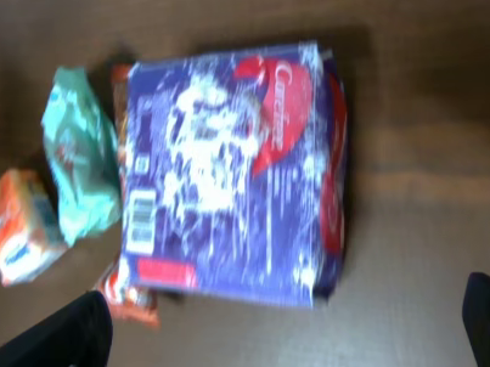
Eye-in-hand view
Q: Gripper yanks the orange Kleenex pack sideways, camera view: which way does it go, right or left?
A: Right.
Q: If the image is covered over from the top downward, is the orange Kleenex pack hidden before the green packet at (79, 134)?
A: No.
